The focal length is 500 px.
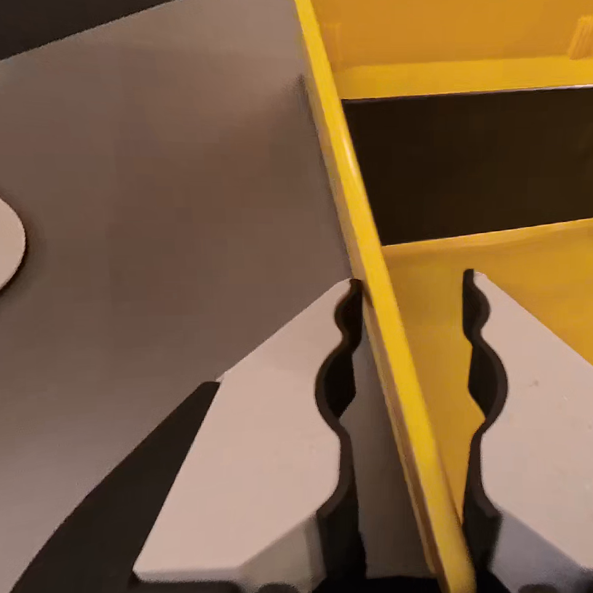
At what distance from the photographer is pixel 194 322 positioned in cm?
21.1

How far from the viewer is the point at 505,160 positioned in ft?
0.590

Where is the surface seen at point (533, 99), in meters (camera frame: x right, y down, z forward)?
(0.080, -0.066, 0.158)

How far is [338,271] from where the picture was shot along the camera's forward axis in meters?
0.228

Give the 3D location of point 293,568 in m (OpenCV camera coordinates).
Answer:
(0.000, 0.038, 0.068)

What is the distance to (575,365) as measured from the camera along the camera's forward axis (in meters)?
0.086

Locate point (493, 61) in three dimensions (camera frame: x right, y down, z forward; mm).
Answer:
(118, -139, 284)

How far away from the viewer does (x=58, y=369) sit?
0.651 ft

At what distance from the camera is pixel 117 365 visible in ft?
0.657

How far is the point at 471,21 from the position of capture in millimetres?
268

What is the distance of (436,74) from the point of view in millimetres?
279

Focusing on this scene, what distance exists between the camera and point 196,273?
0.222 meters
